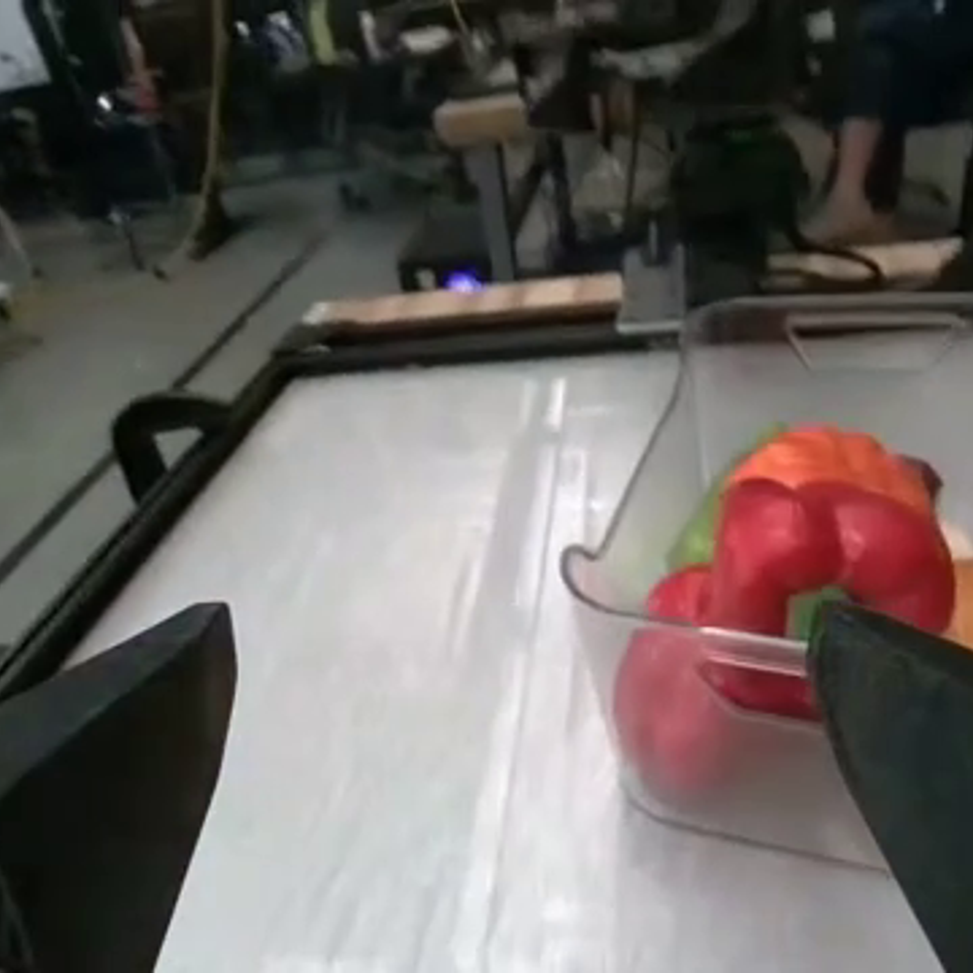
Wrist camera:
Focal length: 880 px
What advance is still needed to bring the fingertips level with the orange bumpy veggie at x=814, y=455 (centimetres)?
21.8 centimetres
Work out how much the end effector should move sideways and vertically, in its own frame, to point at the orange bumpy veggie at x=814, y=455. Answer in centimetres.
13.0 centimetres right, 4.2 centimetres down
